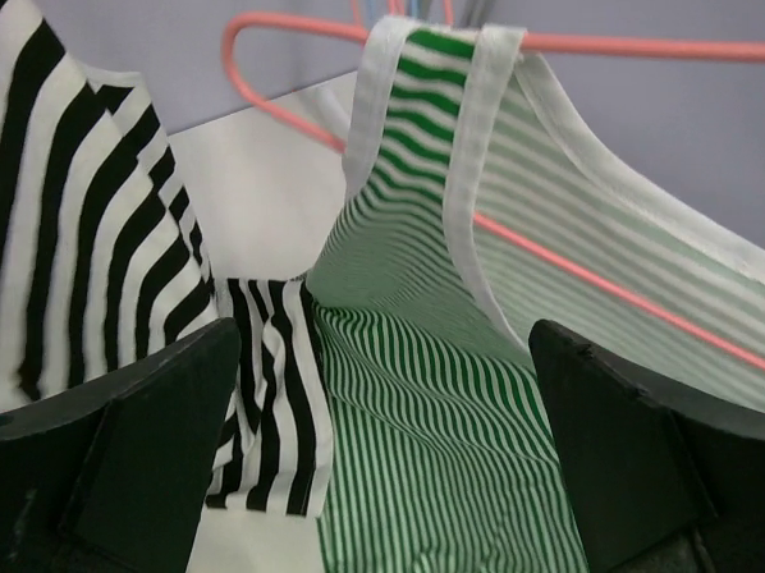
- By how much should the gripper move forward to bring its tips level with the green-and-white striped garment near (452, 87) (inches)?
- 2.5in forward.
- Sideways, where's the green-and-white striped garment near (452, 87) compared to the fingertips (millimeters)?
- Close to 19mm to the right.
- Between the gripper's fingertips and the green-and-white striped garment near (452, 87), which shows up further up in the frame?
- The green-and-white striped garment near (452, 87) is further up in the frame.
